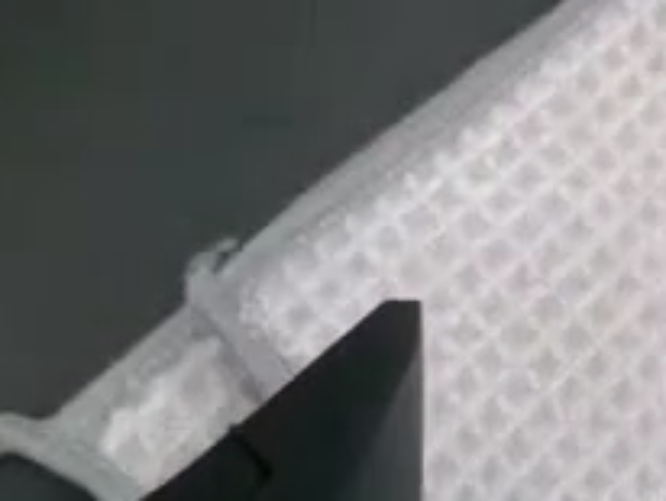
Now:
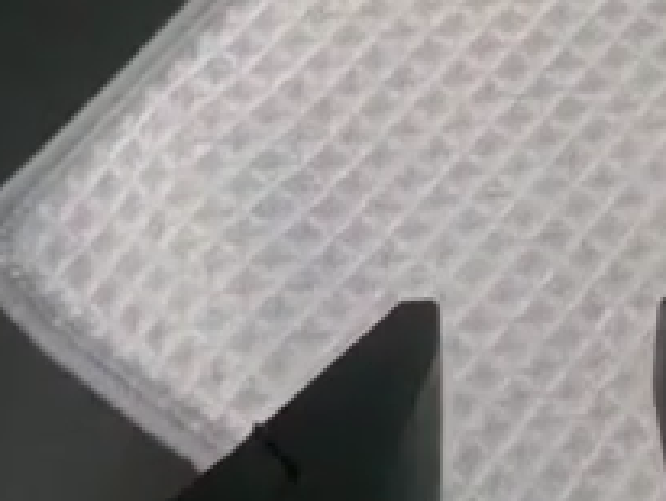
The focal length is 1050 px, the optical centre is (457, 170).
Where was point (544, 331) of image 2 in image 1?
out of view
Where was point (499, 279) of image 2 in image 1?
out of view
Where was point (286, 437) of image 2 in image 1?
on the gripper
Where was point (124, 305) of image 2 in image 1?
out of view
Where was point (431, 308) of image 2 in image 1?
on the gripper
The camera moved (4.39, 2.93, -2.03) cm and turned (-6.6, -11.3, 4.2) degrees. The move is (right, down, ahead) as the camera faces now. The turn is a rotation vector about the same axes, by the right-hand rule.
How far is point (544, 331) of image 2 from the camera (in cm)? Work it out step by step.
In image 1: out of view, so can't triangulate
Depth ≈ 19.7 cm
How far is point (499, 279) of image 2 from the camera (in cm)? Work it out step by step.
In image 1: out of view, so can't triangulate
Depth ≈ 19.8 cm
